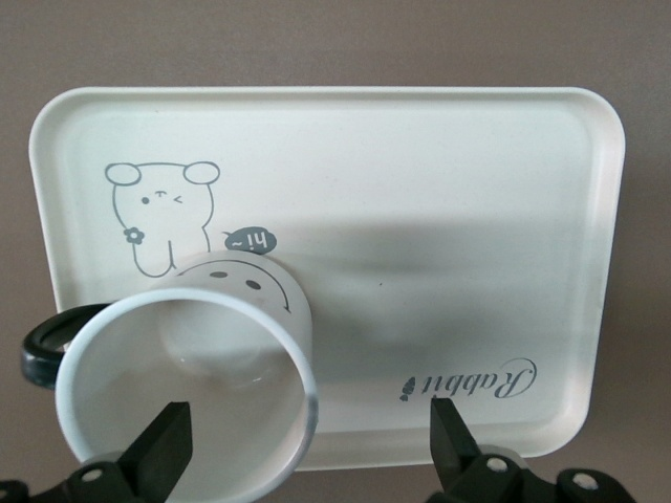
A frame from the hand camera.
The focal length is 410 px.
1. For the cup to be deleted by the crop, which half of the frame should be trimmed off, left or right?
Left
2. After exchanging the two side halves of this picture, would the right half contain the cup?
Yes
